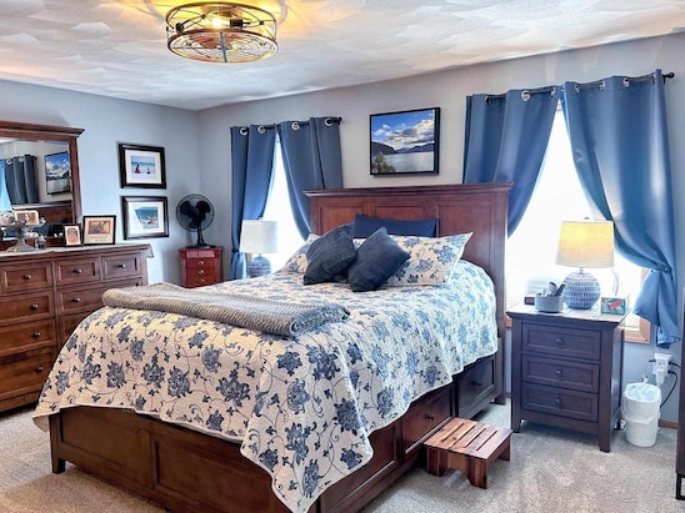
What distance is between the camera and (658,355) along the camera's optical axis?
3.21 meters

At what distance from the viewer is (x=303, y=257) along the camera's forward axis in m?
3.97

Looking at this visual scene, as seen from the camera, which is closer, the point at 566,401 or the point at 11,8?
the point at 11,8

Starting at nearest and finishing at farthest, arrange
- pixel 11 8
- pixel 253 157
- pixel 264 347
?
pixel 264 347 < pixel 11 8 < pixel 253 157

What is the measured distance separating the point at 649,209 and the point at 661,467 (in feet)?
4.87

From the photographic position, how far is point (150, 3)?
2.56 meters

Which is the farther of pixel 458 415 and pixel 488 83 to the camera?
pixel 488 83

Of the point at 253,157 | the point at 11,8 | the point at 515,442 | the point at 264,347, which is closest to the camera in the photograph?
the point at 264,347

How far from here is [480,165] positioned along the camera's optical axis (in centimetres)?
383

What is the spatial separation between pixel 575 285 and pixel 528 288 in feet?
2.08

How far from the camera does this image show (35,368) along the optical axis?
3.78 meters

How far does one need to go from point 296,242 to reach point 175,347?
9.24ft

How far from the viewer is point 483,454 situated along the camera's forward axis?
2.55 m

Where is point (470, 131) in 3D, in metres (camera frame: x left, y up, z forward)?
(-0.91, 0.89, 3.85)

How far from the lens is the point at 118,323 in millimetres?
2530

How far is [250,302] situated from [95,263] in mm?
2205

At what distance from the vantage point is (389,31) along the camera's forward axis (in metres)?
3.04

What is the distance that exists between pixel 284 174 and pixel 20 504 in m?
3.29

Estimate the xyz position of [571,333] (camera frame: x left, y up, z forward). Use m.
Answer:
(-1.30, -0.44, 3.04)

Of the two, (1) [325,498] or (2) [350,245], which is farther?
(2) [350,245]

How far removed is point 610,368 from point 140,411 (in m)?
2.41

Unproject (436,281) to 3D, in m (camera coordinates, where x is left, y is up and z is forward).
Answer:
(-0.57, -0.15, 3.23)

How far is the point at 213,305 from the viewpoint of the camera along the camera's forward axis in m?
2.38
